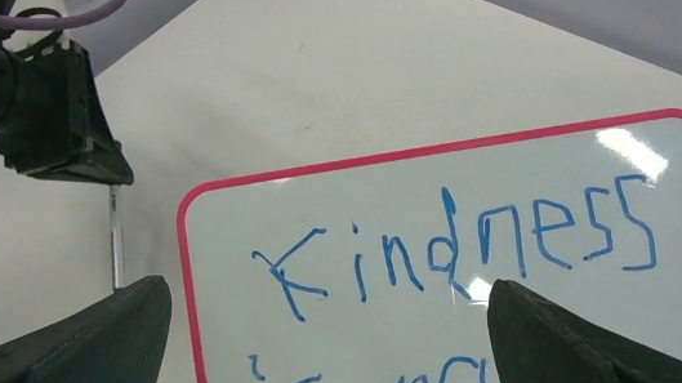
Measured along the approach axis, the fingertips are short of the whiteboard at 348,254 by 134 mm.
